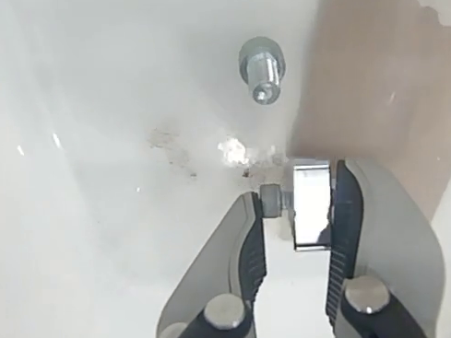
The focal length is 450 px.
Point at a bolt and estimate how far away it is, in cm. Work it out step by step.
Pixel: (260, 58)
Edge pixels: (262, 37), (262, 104)
Size in the image = 104 − 37 = 67 px
Actual size ≈ 1.9 cm
Distance = focal length × actual size ÷ size in the image = 450 × 1.9 ÷ 67 = 12.8 cm
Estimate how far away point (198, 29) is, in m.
0.118
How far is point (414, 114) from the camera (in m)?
0.146
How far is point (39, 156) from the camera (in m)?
0.135
